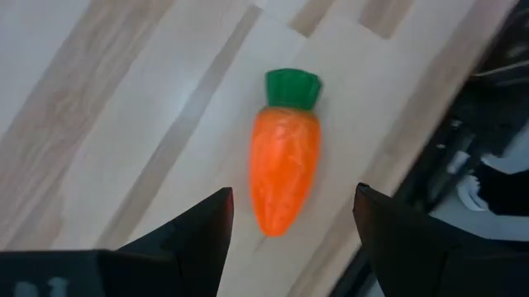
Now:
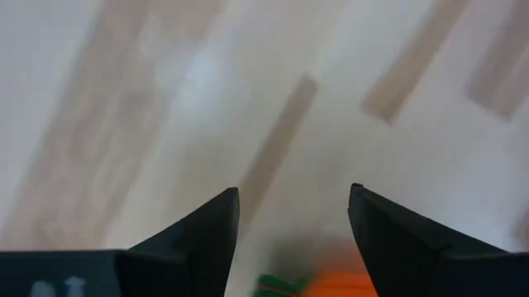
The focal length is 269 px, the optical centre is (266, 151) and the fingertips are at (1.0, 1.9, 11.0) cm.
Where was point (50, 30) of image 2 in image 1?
out of view
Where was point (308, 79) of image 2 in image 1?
[253, 6]
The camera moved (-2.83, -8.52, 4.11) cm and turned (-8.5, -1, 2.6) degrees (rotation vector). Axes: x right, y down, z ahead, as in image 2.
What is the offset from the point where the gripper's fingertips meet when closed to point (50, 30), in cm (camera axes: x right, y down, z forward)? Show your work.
Same point in image 1: out of view, so can't triangulate
Depth by eye ≈ 11.6 cm
Right of the camera ≈ -9.5 cm
Down from the camera ≈ -5.3 cm
From the fingertips = (right, down, depth) − fingertips = (-9.5, -5.3, 11.6) − (1.0, 1.9, 11.0) = (-10.5, -7.2, 0.6) cm
Between the fingers? no
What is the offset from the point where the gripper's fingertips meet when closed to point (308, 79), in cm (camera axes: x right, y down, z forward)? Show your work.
Same point in image 1: (253, 6)
Lens distortion: small
Corrected for the turn = (253, 6) rotated by (8.5, 1, -2.6) degrees = (248, -49)
Disparity in y = -49 − 79 = -128 px
Pixels from centre = -49 − 151 = -200 px
Depth = (focal length × move down − pixels from centre × move ahead) ÷ disparity = (269 × (-8.52) − (-200) × 4.11) ÷ (-128) = (-2291.88 − (-822)) ÷ (-128) = -1469.88 ÷ (-128) = 11.5 cm
Right of the camera = (x − centre x) × depth ÷ focal length = (308 − 266) × 11.5 ÷ 269 = 1.8 cm
Down from the camera = (y − centre y) × depth ÷ focal length = (79 − 151) × 11.5 ÷ 269 = -3.1 cm
From the fingertips = (right, down, depth) − fingertips = (1.8, -3.1, 11.5) − (1.0, 1.9, 11.0) = (0.8, -5.0, 0.5) cm
Between the fingers? no
